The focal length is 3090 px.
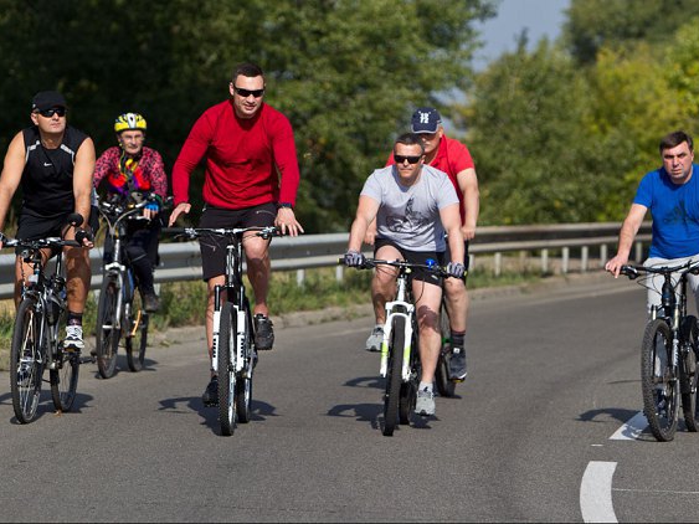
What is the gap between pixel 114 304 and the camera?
23.6 meters

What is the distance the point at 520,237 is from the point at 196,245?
17743 mm

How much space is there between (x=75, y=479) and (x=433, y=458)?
243cm

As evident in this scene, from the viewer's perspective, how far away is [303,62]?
68811 millimetres

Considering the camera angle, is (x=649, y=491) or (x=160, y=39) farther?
(x=160, y=39)

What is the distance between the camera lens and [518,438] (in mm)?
18111

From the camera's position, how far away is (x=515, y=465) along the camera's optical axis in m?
16.2

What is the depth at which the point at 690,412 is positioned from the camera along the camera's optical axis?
18.9 meters

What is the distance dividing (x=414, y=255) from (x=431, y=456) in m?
2.96

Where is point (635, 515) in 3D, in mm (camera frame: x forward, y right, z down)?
(13643, 1260, 1120)

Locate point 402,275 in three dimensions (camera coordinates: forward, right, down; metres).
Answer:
(18.77, 0.32, 0.08)

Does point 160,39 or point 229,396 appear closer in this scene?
point 229,396

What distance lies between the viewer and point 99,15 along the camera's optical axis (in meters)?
62.5

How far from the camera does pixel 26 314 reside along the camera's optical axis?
1828 centimetres

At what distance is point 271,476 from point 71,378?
488cm

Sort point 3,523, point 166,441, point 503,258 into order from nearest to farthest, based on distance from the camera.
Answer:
point 3,523 < point 166,441 < point 503,258

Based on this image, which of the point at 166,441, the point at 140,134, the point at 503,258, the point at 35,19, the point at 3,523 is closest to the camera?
the point at 3,523

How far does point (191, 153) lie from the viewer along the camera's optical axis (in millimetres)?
19076

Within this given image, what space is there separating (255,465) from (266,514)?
257 centimetres

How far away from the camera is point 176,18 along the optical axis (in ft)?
210

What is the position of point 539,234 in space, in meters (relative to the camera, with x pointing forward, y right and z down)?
(49.01, 3.01, -0.44)

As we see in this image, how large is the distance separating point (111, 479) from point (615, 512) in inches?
102

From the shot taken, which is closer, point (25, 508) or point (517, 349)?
point (25, 508)
